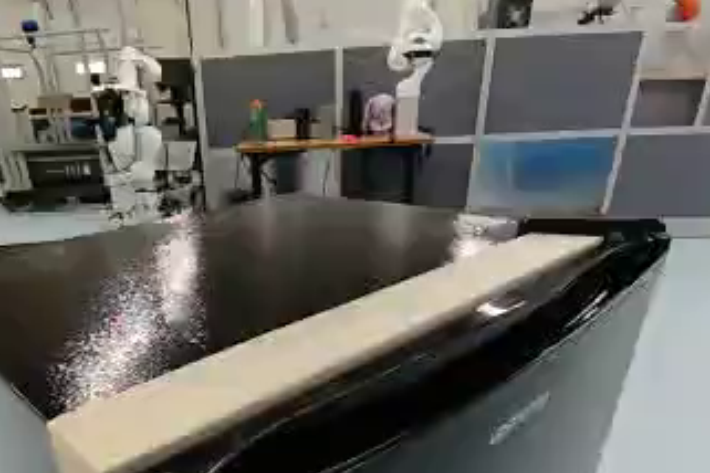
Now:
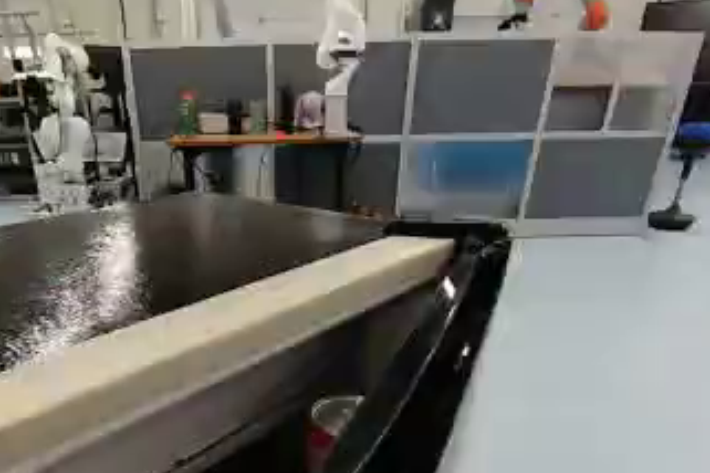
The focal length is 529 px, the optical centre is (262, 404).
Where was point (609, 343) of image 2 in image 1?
[706, 353]
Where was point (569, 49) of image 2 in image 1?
[657, 42]
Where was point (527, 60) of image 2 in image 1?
[611, 55]
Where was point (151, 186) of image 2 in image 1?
[217, 194]
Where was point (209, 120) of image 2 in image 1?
[276, 126]
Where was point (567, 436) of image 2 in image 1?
[664, 452]
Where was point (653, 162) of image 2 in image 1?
out of view
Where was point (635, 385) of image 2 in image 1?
out of view
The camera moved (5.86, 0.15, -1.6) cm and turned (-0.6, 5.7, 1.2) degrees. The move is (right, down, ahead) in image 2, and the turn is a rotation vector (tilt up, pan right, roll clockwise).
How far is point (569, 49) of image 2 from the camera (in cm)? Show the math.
Match in image 1: (657, 42)
Lens distortion: too large to triangulate
Depth by eye ≈ 321.4 cm
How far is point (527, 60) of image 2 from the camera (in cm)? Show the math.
Match in image 1: (611, 55)
Lens distortion: too large to triangulate
Depth by eye ≈ 323.3 cm
